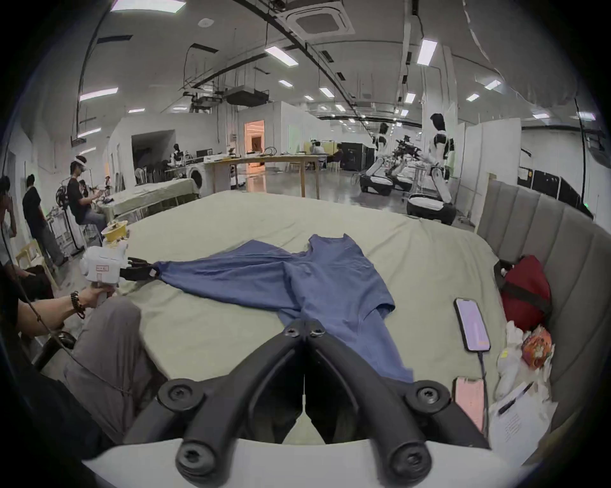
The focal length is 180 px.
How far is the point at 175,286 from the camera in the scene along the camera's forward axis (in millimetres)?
391

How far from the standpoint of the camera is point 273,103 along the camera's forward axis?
5.78 meters

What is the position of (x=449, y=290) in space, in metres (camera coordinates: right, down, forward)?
(0.403, 0.131, 0.390)

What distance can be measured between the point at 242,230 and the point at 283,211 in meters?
0.30

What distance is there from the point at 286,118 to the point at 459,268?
7.93 meters

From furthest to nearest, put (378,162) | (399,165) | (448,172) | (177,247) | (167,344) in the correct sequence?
(399,165) > (378,162) > (448,172) > (177,247) > (167,344)

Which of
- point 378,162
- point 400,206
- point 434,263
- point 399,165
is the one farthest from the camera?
point 399,165

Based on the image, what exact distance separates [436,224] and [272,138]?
7405mm

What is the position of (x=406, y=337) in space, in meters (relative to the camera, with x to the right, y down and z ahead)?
(0.199, 0.184, 0.289)

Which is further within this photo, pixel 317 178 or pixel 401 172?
pixel 401 172

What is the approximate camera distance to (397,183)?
4092 mm

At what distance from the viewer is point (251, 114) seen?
248.86 inches

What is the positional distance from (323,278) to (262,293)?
0.14m

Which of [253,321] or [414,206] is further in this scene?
[414,206]

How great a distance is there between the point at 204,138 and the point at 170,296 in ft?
27.73

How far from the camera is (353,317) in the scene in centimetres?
31.4

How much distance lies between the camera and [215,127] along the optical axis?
636.8 centimetres

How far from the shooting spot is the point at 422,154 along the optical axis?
172.5 centimetres

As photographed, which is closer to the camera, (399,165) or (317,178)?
(317,178)

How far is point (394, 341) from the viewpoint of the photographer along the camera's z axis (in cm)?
28.6

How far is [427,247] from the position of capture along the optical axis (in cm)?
60.6

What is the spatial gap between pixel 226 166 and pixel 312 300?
3191mm

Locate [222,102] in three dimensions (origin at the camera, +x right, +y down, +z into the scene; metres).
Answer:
(-3.582, -6.165, 5.685)
